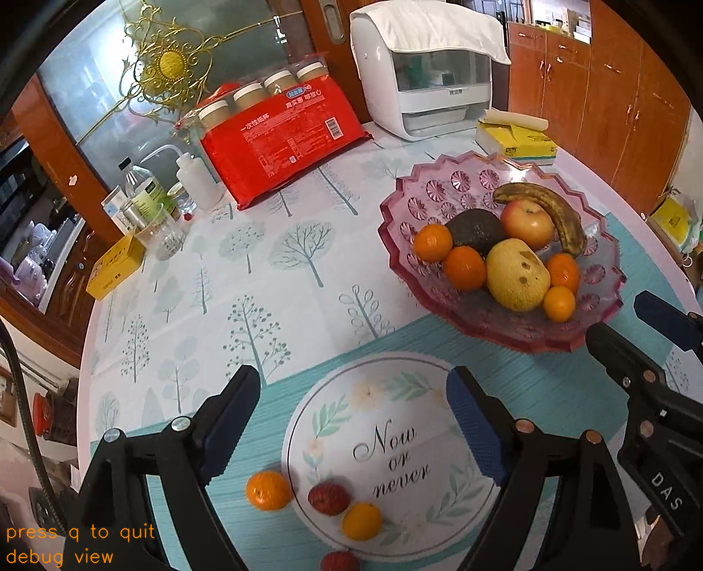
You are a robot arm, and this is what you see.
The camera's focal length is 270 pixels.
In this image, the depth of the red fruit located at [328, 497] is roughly 0.17 meters.
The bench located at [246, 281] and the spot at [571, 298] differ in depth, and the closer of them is the spot at [571, 298].
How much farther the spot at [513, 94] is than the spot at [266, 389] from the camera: 1.08 meters.
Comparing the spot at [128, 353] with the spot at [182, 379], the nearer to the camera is the spot at [182, 379].
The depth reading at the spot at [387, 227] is 0.25 meters.
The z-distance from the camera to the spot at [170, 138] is 0.44 meters.
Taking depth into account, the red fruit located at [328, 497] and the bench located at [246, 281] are 0.28 meters apart.
